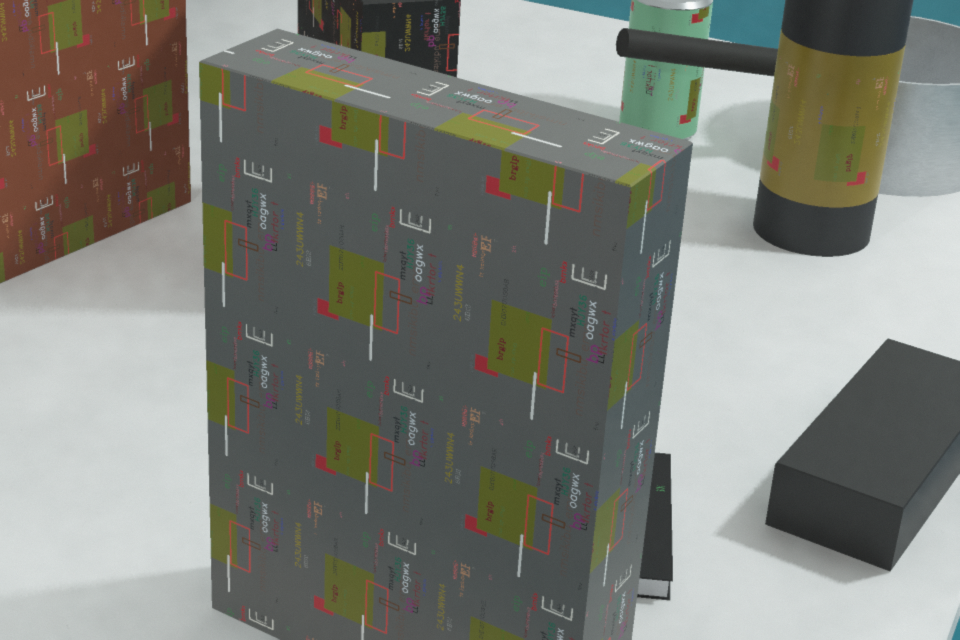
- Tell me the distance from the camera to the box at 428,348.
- Estimated at 28.6 inches.
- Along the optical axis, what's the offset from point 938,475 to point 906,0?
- 8.9 inches.
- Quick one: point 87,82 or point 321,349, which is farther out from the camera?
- Point 87,82 is more distant.
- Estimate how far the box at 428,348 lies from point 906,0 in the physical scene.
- roughly 23.9 inches
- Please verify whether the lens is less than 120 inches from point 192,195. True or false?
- True
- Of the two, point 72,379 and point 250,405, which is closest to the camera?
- Should be point 250,405.
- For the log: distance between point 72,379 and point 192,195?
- My estimate is 10.9 inches.
